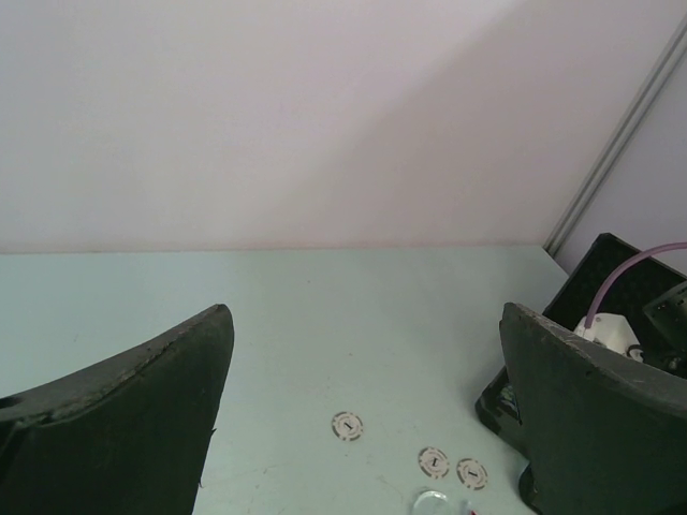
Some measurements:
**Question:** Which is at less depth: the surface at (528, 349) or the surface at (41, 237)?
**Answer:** surface at (528, 349)

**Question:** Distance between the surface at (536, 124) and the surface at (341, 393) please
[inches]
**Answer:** 23.4

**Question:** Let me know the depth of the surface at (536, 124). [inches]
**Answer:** 32.7

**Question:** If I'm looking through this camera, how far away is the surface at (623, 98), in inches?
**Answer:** 33.5

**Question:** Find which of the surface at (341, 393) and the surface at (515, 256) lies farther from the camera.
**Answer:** surface at (515, 256)

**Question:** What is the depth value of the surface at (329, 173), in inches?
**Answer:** 30.2

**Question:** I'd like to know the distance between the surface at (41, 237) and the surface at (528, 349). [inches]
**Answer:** 29.8

